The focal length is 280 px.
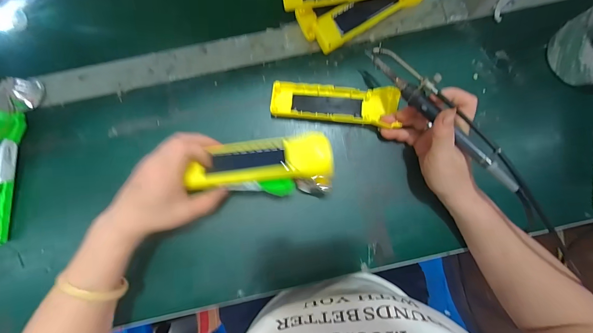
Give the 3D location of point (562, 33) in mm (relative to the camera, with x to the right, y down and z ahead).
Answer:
(355, -177, 378)

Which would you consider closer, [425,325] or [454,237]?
[425,325]

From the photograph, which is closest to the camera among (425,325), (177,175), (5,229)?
(425,325)

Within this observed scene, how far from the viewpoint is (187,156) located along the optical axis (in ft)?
0.916

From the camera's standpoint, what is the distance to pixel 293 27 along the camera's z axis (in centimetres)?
39.3

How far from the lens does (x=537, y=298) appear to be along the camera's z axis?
0.981 ft

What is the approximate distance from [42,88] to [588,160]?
752mm

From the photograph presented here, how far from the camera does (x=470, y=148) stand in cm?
29.0

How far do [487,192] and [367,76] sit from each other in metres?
0.205

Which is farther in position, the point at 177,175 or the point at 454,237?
the point at 454,237

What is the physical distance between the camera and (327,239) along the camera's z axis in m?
0.363

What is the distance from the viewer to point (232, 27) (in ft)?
2.520

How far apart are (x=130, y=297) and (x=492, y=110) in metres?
0.533

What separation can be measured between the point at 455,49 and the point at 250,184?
1.108 feet

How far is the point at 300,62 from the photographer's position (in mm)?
386

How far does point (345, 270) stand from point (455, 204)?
0.505ft

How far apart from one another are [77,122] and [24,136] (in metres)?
0.066

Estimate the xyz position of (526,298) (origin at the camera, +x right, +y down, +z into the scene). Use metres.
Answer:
(0.249, 0.144, 0.307)

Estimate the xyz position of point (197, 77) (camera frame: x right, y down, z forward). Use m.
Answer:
(-0.133, -0.120, 0.381)

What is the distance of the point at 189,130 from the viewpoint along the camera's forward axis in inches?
14.98

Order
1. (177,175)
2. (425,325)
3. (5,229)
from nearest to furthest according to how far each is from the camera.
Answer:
(425,325) < (177,175) < (5,229)

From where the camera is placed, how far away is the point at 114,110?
38.1cm

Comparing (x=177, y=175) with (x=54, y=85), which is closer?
(x=177, y=175)
